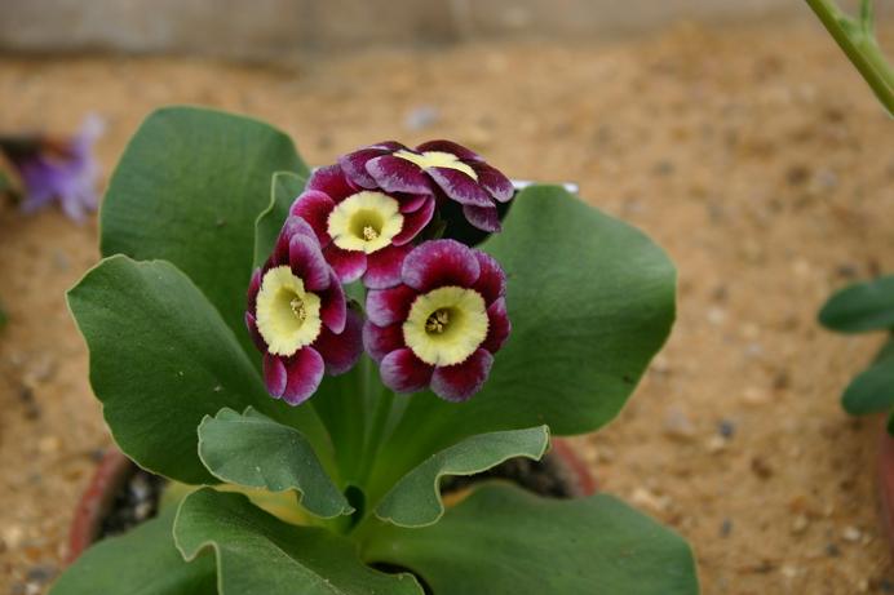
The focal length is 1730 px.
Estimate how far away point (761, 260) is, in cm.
45.6
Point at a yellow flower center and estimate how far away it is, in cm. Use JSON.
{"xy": [287, 312], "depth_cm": 27.6}
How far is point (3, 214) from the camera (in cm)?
45.9
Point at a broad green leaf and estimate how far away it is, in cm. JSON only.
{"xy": [554, 328], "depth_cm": 31.1}
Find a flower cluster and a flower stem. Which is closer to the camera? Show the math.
Flower cluster: at (393, 270), depth ~ 26.6 cm
Flower stem: at (376, 433), depth ~ 31.1 cm
Depths: 26.6 < 31.1
Closer: flower cluster
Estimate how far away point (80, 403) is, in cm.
40.2
